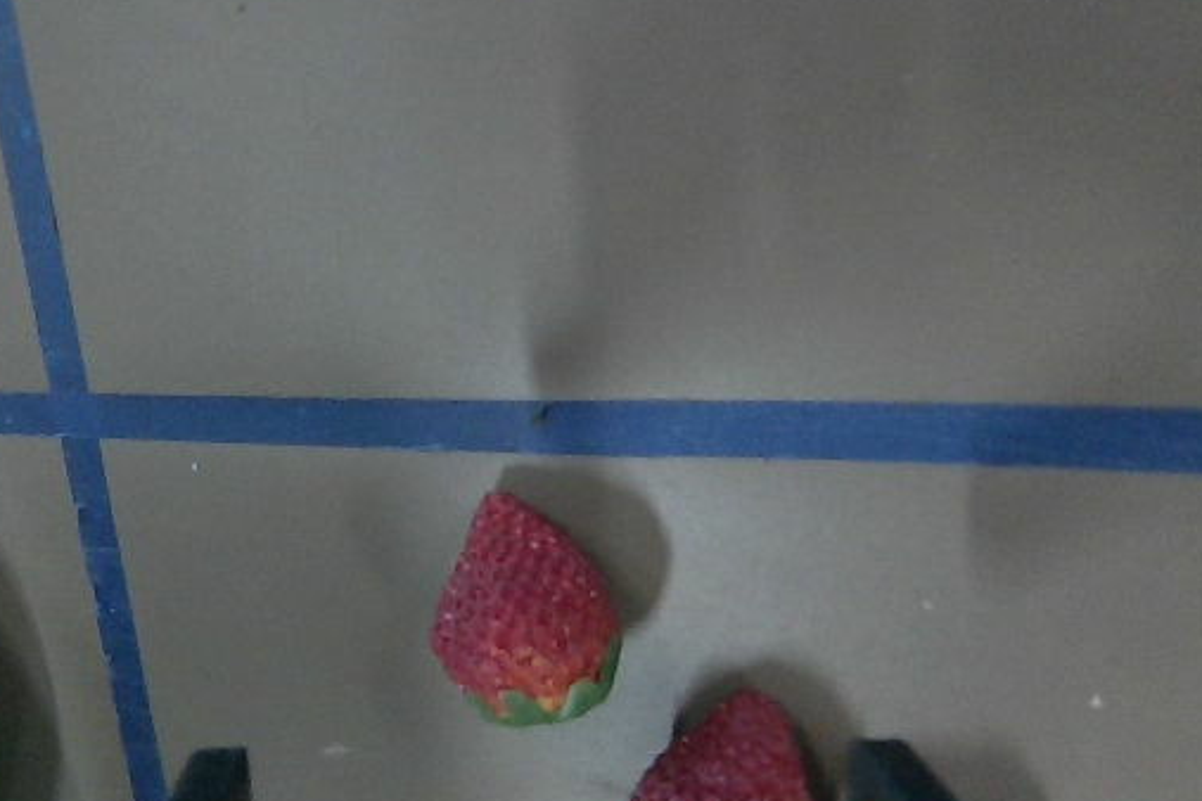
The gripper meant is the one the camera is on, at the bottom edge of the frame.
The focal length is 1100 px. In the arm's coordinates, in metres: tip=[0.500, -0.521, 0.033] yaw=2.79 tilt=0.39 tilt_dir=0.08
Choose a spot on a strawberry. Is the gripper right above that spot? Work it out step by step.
Strawberry: at (529, 629)
Where the gripper would land: (583, 703)
Offset right in the image: about -0.008 m
Offset up in the image: about 0.013 m
Image right, in the arm's axes = (cos(yaw), sin(yaw)) = (cos(2.79), sin(2.79)) = (-0.939, 0.344)
Image up, in the arm's axes = (-sin(yaw), cos(yaw)) = (-0.344, -0.939)
Move = offset right * image right + offset up * image up = -0.008 * (-0.939, 0.344) + 0.013 * (-0.344, -0.939) = (0.003, -0.015) m
Goal = tip + move = (0.500, -0.521) + (0.003, -0.015) = (0.503, -0.536) m
Length of the move = sqrt(0.003^2 + (-0.015)^2) = 0.015 m
Lined up (within 0.02 m)? 0.015 < 0.02, so yes
